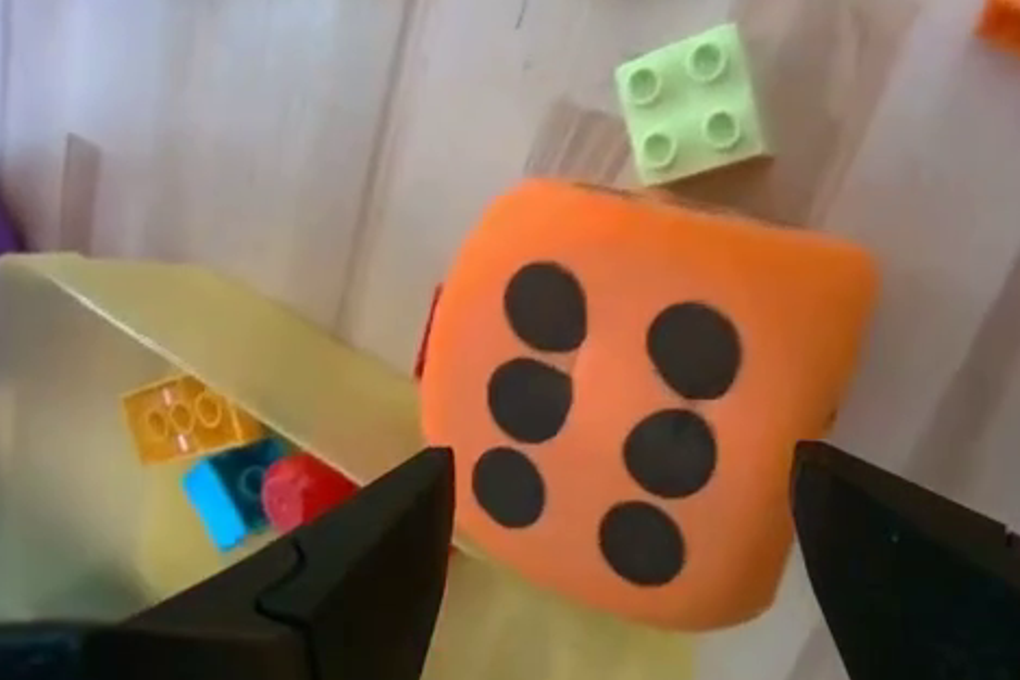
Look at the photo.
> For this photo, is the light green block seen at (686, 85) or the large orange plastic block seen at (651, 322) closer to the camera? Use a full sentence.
Looking at the light green block seen at (686, 85) and the large orange plastic block seen at (651, 322), the camera sits closer to the large orange plastic block.
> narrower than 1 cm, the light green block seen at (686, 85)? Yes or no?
No
